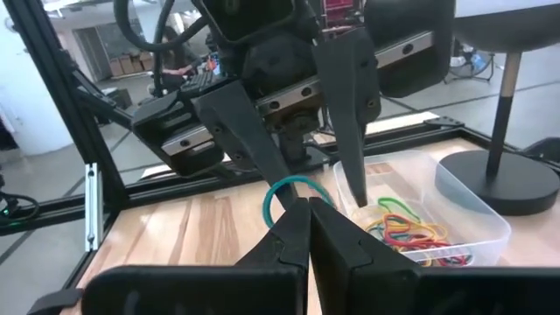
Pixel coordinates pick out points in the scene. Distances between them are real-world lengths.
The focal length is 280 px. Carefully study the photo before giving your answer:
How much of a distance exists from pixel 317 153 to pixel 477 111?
2.90 meters

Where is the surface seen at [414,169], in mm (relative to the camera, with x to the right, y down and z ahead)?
(246, 18, 525)

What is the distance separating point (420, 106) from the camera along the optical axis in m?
3.12

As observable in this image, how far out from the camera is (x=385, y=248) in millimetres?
67

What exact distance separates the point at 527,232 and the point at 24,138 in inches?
174.69

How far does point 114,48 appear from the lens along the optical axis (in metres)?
3.94

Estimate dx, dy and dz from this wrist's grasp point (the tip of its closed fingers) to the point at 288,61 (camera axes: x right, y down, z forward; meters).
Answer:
(-0.007, -0.073, 0.049)

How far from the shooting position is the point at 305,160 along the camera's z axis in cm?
57.7

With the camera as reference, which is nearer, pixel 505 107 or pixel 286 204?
pixel 286 204

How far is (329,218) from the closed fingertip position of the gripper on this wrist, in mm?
23

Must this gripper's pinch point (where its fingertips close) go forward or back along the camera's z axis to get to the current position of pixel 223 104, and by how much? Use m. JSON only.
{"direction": "forward", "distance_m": 0.034}

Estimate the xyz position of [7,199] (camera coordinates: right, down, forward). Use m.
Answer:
(-0.543, 0.078, 0.559)

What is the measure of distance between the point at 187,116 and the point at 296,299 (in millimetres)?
152

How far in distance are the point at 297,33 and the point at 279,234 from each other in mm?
119

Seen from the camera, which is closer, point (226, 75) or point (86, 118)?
point (226, 75)

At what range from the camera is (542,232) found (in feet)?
1.16

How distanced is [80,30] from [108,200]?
4365mm

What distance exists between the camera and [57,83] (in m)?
0.44

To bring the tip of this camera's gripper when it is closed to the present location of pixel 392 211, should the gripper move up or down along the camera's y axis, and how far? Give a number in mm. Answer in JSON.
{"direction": "down", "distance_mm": 59}

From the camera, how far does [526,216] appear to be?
38.0 centimetres

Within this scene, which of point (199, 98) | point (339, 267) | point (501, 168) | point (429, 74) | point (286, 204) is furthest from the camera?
point (501, 168)

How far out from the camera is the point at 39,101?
10.488 feet

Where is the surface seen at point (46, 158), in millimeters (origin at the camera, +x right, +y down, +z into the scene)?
(-2743, -10, 3291)

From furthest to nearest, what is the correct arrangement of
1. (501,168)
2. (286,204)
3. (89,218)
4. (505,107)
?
(89,218) > (501,168) > (505,107) > (286,204)

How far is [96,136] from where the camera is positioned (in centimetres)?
49.2

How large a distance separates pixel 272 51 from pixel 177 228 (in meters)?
0.40

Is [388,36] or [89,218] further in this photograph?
[89,218]
